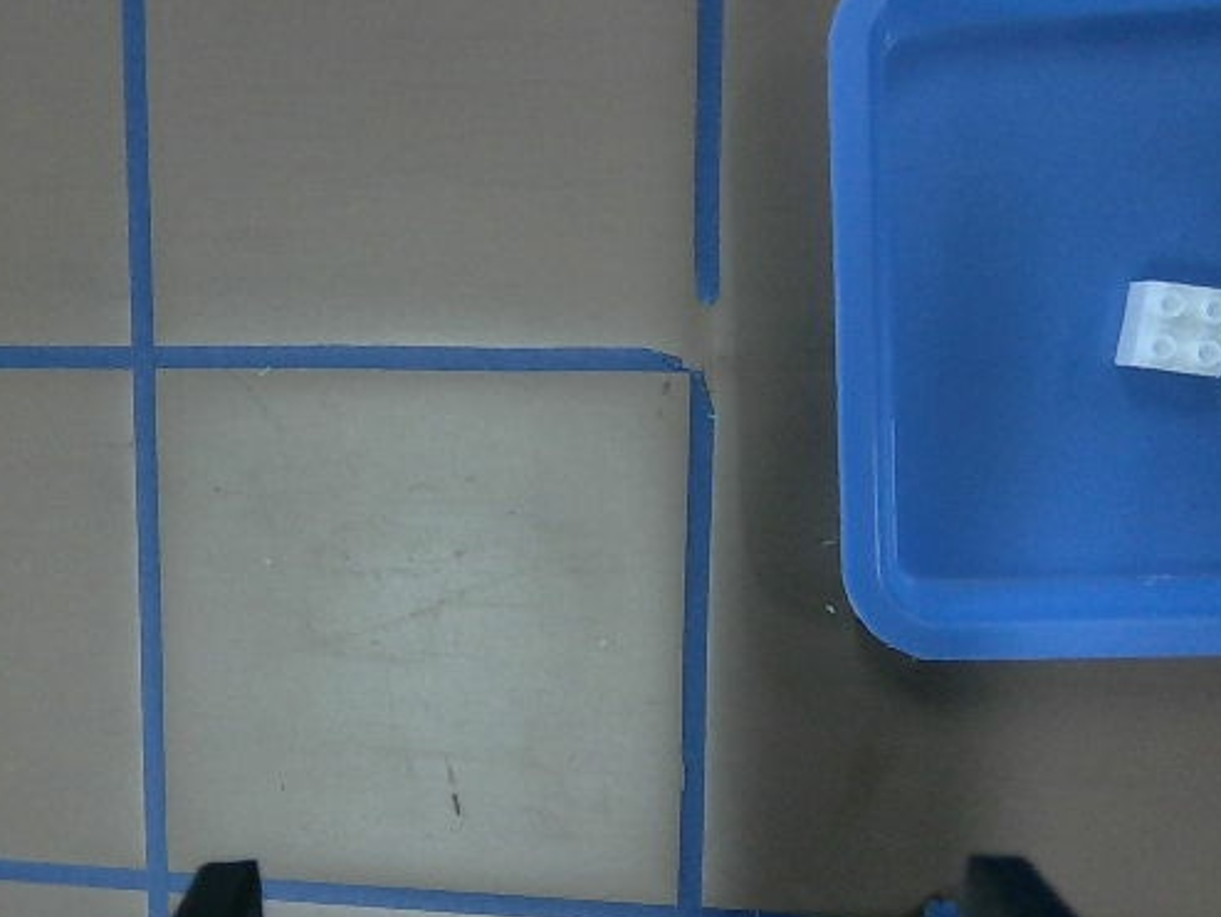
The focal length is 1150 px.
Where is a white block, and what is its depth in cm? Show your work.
Position in the image: (1175, 325)
Edges: (1170, 372), (1182, 286)
Span in pixels = √((1182 − 1170)² + (372 − 286)²) = 87 px
Real span ≈ 3.2 cm
Distance from the camera = focal length × real span ÷ span in pixels = 1150 × 3.2 ÷ 87 = 42.3 cm
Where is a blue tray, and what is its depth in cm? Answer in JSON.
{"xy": [1076, 107], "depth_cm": 43.8}
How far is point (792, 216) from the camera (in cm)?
45.8
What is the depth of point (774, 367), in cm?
46.5
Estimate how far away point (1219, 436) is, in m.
0.445
